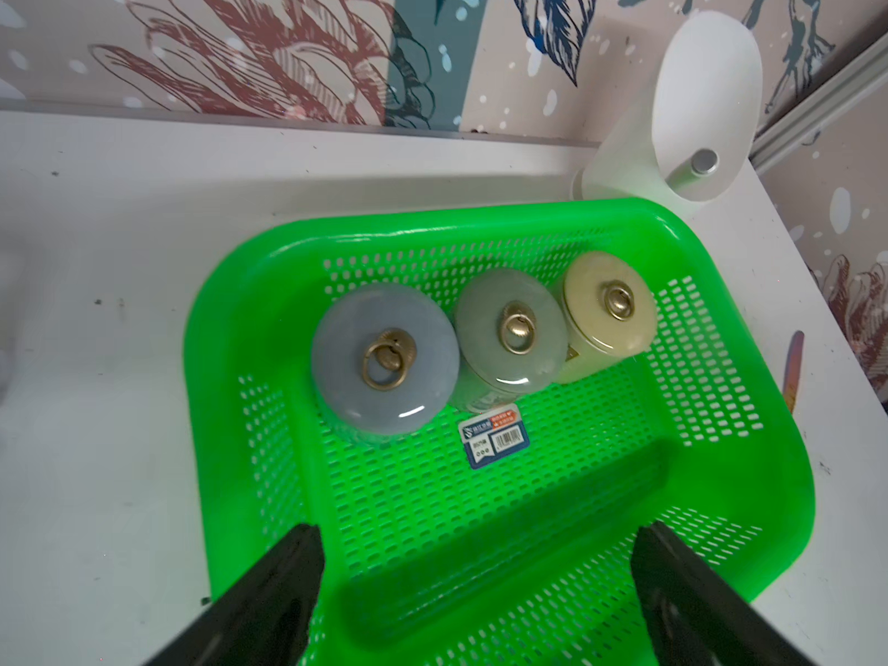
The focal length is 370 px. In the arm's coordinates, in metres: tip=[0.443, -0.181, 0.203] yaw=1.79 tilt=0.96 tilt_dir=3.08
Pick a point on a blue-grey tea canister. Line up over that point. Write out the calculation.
Blue-grey tea canister: pixel (383, 357)
Spot straight below the gripper: (380, 522)
Gap right in the image ≈ -0.020 m
Gap up in the image ≈ 0.073 m
Image right, in the arm's axes = (cos(yaw), sin(yaw)) = (cos(1.79), sin(1.79)) = (-0.217, 0.976)
Image up, in the arm's axes = (-sin(yaw), cos(yaw)) = (-0.976, -0.217)
Move = gap right * image right + gap up * image up = -0.020 * (-0.217, 0.976) + 0.073 * (-0.976, -0.217) = (-0.067, -0.035) m
Target = tip + move = (0.443, -0.181) + (-0.067, -0.035) = (0.376, -0.216) m
Distance to move = sqrt((-0.067)^2 + (-0.035)^2) = 0.076 m
Lined up already (within 0.02 m)? 0.076 >= 0.02, so no
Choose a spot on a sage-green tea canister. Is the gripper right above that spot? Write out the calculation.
Sage-green tea canister: pixel (510, 334)
Spot straight below the gripper: (380, 522)
Gap right in the image ≈ 0.053 m
Gap up in the image ≈ 0.096 m
Image right, in the arm's axes = (cos(yaw), sin(yaw)) = (cos(1.79), sin(1.79)) = (-0.217, 0.976)
Image up, in the arm's axes = (-sin(yaw), cos(yaw)) = (-0.976, -0.217)
Move = gap right * image right + gap up * image up = 0.053 * (-0.217, 0.976) + 0.096 * (-0.976, -0.217) = (-0.105, 0.031) m
Target = tip + move = (0.443, -0.181) + (-0.105, 0.031) = (0.338, -0.150) m
Distance to move = sqrt((-0.105)^2 + 0.031^2) = 0.109 m
Lined up (within 0.02 m)? 0.109 >= 0.02, so no
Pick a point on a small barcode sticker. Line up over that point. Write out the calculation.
Small barcode sticker: pixel (494, 434)
Spot straight below the gripper: (380, 522)
Gap right in the image ≈ 0.083 m
Gap up in the image ≈ 0.058 m
Image right, in the arm's axes = (cos(yaw), sin(yaw)) = (cos(1.79), sin(1.79)) = (-0.217, 0.976)
Image up, in the arm's axes = (-sin(yaw), cos(yaw)) = (-0.976, -0.217)
Move = gap right * image right + gap up * image up = 0.083 * (-0.217, 0.976) + 0.058 * (-0.976, -0.217) = (-0.075, 0.068) m
Target = tip + move = (0.443, -0.181) + (-0.075, 0.068) = (0.368, -0.113) m
Distance to move = sqrt((-0.075)^2 + 0.068^2) = 0.101 m
Lined up already (within 0.02 m)? 0.101 >= 0.02, so no
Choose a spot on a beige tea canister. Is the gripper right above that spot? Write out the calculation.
Beige tea canister: pixel (609, 308)
Spot straight below the gripper: (380, 522)
Gap right in the image ≈ 0.128 m
Gap up in the image ≈ 0.124 m
Image right, in the arm's axes = (cos(yaw), sin(yaw)) = (cos(1.79), sin(1.79)) = (-0.217, 0.976)
Image up, in the arm's axes = (-sin(yaw), cos(yaw)) = (-0.976, -0.217)
Move = gap right * image right + gap up * image up = 0.128 * (-0.217, 0.976) + 0.124 * (-0.976, -0.217) = (-0.149, 0.098) m
Target = tip + move = (0.443, -0.181) + (-0.149, 0.098) = (0.294, -0.083) m
Distance to move = sqrt((-0.149)^2 + 0.098^2) = 0.178 m
Lined up (within 0.02 m)? 0.178 >= 0.02, so no
